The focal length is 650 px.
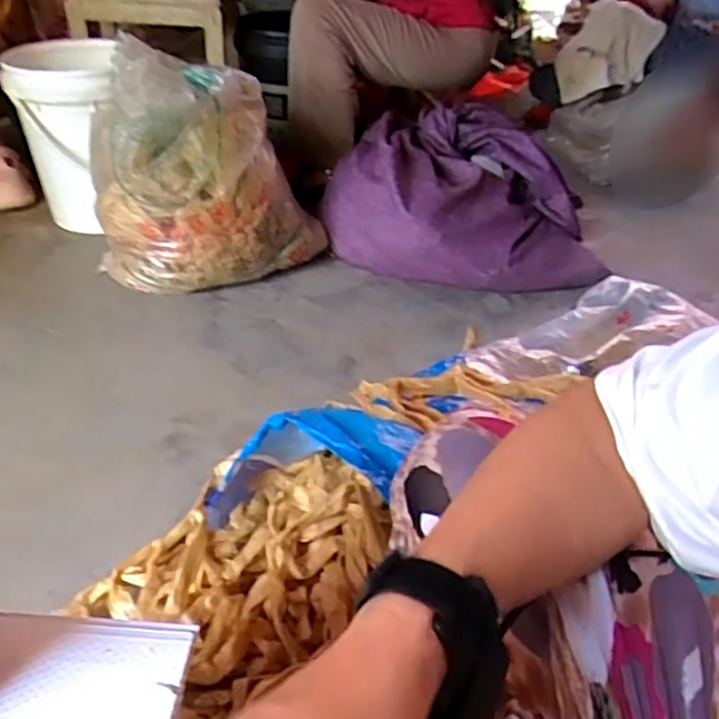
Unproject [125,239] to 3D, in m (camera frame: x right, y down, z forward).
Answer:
(-0.444, -0.227, 1.231)

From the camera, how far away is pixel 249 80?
4.091ft

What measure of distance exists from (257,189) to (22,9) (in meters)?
0.909

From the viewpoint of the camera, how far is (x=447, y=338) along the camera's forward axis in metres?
1.238

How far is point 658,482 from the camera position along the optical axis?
32.2 centimetres

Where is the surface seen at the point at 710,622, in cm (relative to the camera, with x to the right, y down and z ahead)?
(20.5, 15.4, 37.9)

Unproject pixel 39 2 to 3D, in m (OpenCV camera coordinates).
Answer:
(-0.759, -0.846, 1.541)

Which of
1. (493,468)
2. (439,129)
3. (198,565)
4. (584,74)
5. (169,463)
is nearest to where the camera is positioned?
(493,468)

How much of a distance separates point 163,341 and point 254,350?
0.160 meters

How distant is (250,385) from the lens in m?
1.096

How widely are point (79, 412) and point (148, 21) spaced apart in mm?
1006

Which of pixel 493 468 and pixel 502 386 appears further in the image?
pixel 502 386

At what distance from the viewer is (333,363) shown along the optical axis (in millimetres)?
1179

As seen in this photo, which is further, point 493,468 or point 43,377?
point 43,377

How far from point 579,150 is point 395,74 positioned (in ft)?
2.156

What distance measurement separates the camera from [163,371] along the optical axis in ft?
3.577

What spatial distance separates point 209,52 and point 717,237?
4.663 ft

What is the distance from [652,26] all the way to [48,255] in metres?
1.873

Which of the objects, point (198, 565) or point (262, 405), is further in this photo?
point (262, 405)

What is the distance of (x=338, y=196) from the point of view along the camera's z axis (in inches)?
53.60

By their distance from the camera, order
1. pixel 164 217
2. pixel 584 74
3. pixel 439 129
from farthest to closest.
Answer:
pixel 584 74 > pixel 439 129 > pixel 164 217

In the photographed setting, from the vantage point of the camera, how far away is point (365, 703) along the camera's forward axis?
0.772 feet

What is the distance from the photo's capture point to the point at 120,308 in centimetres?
123.1
